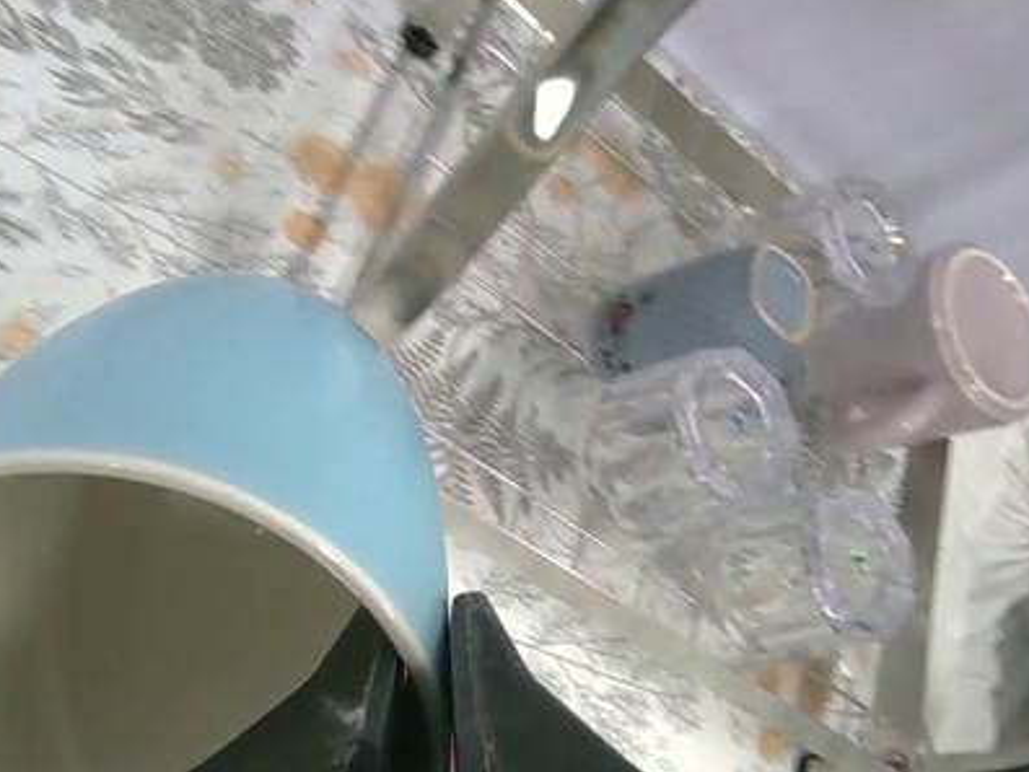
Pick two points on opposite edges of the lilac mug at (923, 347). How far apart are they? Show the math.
Physical size ~ 8.0 cm
Edge pixels: (910, 288), (944, 437)
Size in the image = sqrt((944 - 910)**2 + (437 - 288)**2) = 153 px
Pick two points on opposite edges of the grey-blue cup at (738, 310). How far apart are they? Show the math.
Physical size ~ 9.6 cm
Edge pixels: (603, 303), (816, 315)
Size in the image = sqrt((816 - 603)**2 + (315 - 303)**2) = 213 px
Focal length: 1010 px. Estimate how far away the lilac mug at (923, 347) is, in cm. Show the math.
Distance = focal length * physical size / size in the image = 1010 * 8.0 / 153 = 52.8 cm
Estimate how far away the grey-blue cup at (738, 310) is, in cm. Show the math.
Distance = focal length * physical size / size in the image = 1010 * 9.6 / 213 = 45.5 cm
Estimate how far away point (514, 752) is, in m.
0.089
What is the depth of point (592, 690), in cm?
50.5
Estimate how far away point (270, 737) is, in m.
0.093
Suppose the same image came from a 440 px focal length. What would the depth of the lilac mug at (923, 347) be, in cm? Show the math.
Distance = focal length * physical size / size in the image = 440 * 8.0 / 153 = 23.0 cm
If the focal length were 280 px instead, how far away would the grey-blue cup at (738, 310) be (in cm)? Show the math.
Distance = focal length * physical size / size in the image = 280 * 9.6 / 213 = 12.6 cm
